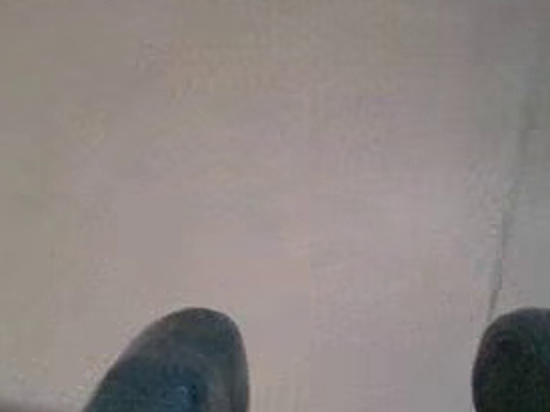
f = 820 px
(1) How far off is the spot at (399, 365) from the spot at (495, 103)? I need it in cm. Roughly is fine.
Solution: The direct distance between the spot at (495, 103) and the spot at (399, 365) works out to 23 cm.
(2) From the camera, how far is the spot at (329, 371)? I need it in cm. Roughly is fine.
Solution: The camera is separated from the spot at (329, 371) by 64 cm.
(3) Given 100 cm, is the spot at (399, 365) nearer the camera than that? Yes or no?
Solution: Yes.
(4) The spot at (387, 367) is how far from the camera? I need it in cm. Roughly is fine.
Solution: From the lens, the spot at (387, 367) is about 64 cm away.
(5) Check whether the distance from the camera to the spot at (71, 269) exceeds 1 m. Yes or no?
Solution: No.
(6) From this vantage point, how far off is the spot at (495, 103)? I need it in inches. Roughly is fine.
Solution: The spot at (495, 103) sits 26 in from the camera.
